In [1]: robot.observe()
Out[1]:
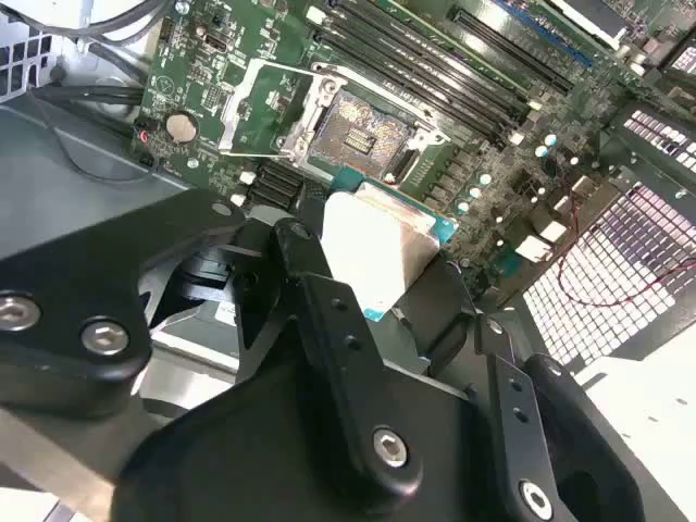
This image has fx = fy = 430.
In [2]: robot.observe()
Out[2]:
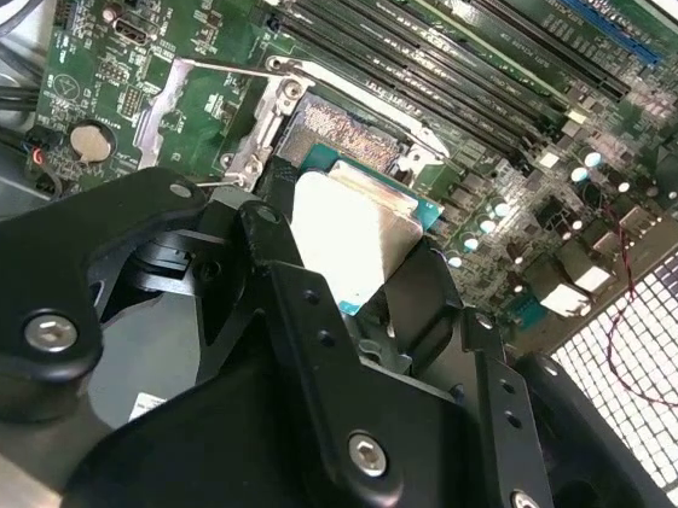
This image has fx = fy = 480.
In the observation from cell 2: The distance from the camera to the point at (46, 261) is 67 millimetres.
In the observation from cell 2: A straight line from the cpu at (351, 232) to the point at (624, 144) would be 181 millimetres long.
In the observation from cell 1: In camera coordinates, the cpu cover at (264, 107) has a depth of 292 millimetres.
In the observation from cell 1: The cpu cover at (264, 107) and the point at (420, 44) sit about 109 millimetres from each other.
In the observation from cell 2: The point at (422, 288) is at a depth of 139 millimetres.
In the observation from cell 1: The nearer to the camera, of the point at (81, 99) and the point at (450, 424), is the point at (450, 424).
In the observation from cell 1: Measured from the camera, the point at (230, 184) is 326 millimetres away.
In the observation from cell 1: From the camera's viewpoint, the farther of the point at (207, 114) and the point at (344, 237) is the point at (207, 114).
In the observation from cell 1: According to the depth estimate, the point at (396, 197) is 139 millimetres from the camera.
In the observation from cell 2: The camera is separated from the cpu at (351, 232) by 145 millimetres.
